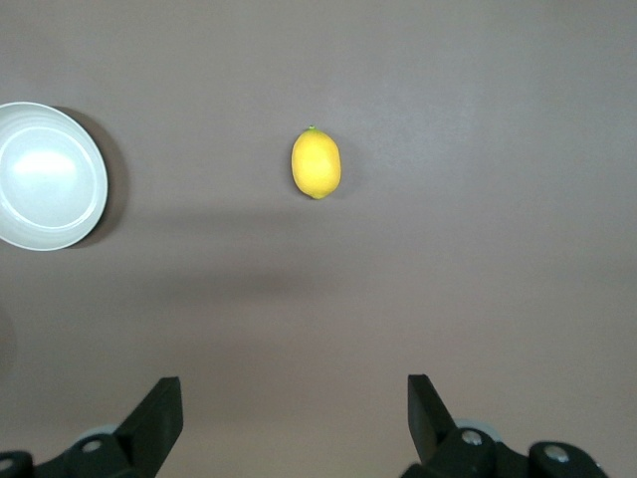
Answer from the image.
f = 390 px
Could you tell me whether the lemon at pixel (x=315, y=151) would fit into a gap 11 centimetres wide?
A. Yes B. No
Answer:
A
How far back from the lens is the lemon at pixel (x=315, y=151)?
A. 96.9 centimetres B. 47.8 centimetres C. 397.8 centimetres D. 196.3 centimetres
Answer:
B
